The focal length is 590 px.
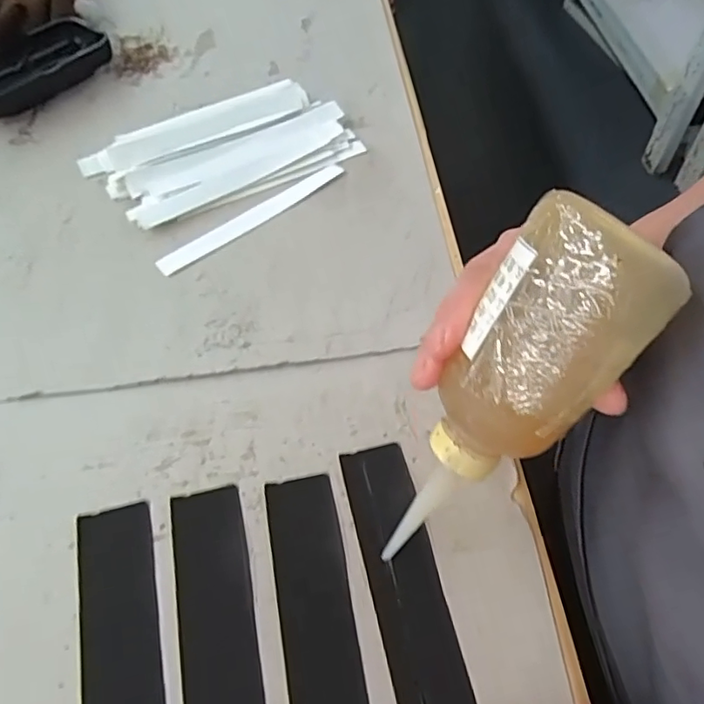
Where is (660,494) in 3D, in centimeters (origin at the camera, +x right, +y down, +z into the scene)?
(11.4, 5.3, 20.3)

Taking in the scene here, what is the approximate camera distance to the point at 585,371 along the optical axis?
0.661ft

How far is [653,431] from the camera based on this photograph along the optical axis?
20.8 cm

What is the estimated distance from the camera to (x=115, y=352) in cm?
35.2

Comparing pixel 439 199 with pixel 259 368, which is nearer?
pixel 259 368

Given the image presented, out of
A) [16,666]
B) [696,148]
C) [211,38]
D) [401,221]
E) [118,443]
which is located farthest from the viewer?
[696,148]

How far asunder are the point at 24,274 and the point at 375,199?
0.740 feet

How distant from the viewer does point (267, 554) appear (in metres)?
0.28

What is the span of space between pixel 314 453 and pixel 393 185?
0.21 m

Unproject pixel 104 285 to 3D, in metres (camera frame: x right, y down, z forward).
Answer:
(-0.149, -0.041, 0.384)

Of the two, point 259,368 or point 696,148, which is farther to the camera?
point 696,148

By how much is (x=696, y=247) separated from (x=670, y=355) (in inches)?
1.73

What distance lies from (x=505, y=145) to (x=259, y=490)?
78.93 inches

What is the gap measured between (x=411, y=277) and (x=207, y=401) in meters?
0.14

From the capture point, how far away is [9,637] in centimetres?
27.8

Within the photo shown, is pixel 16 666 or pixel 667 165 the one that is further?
pixel 667 165

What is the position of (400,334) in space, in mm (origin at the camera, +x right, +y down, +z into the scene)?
(30, -11, 344)

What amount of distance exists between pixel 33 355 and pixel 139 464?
97mm

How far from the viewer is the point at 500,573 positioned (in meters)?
0.27

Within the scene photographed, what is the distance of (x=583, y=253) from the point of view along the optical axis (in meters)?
0.19

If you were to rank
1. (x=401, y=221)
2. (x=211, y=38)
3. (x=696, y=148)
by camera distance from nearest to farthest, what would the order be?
(x=401, y=221) → (x=211, y=38) → (x=696, y=148)

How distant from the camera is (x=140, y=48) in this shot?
0.52 metres

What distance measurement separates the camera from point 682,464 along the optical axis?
19.5 cm
